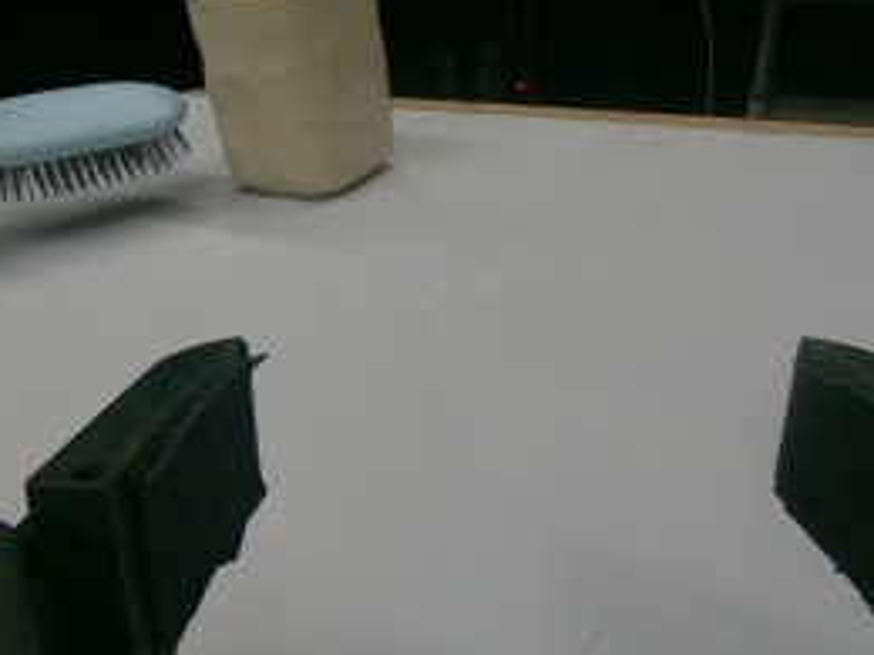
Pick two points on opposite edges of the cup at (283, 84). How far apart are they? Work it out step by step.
Real size ≈ 9.6 cm
Opposite edges: (209, 95), (386, 70)
Apparent size = sqrt((386 - 209)^2 + (95 - 70)^2) = 179 px
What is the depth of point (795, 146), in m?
0.427
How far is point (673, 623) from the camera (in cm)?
16.5
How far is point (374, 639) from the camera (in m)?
0.167
